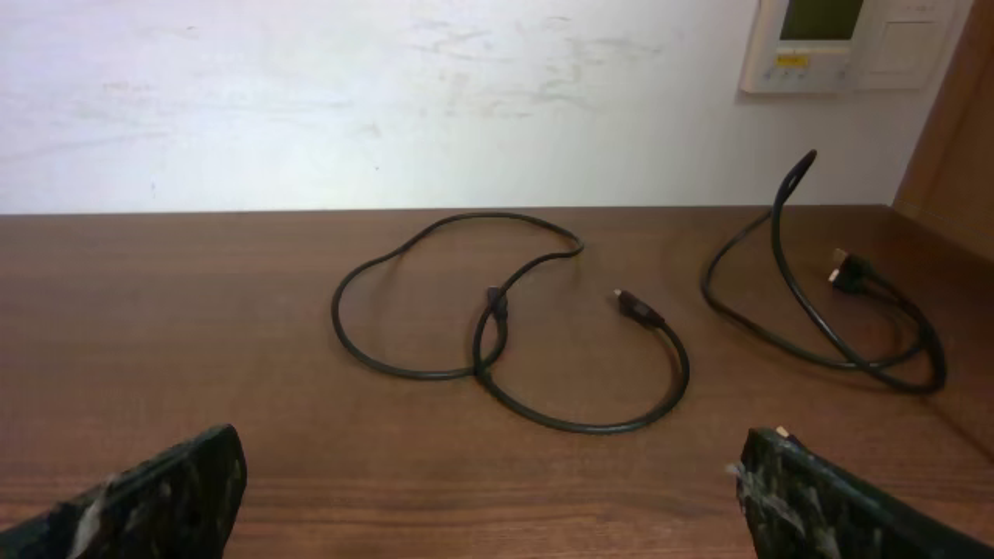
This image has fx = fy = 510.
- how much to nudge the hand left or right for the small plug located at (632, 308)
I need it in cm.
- Right 11.5 cm.
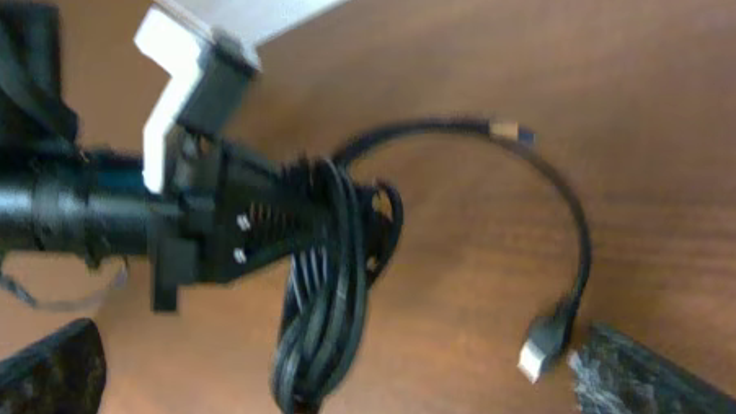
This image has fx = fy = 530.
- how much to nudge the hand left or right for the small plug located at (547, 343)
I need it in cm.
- Right 11.8 cm.
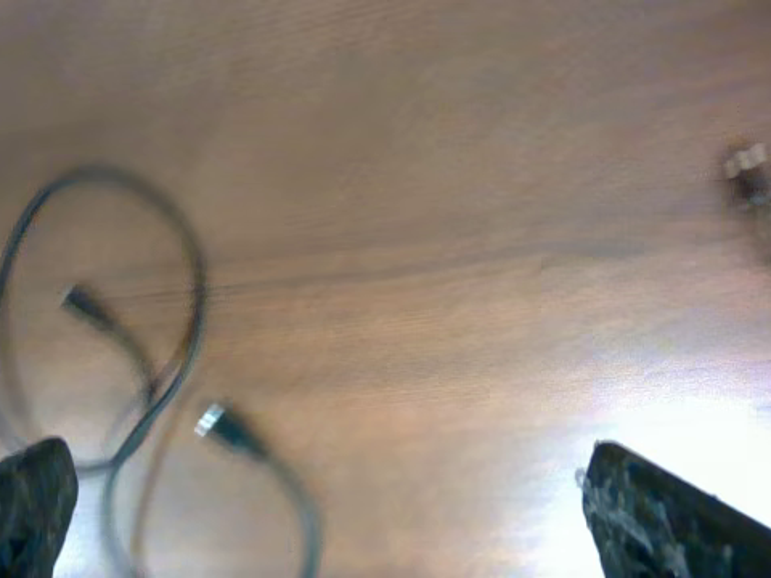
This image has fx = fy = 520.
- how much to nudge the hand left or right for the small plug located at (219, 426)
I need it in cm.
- Left 8.2 cm.
